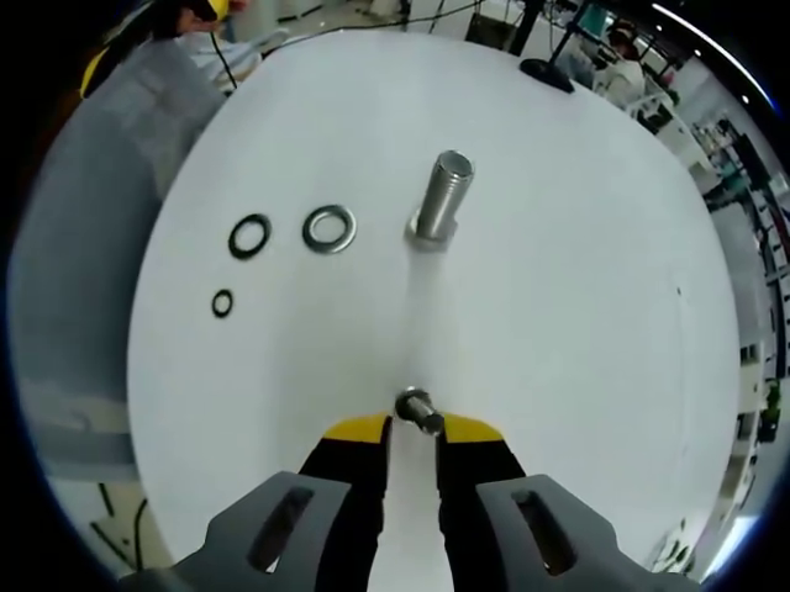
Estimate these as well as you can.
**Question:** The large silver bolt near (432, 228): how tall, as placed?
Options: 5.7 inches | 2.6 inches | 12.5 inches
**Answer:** 2.6 inches

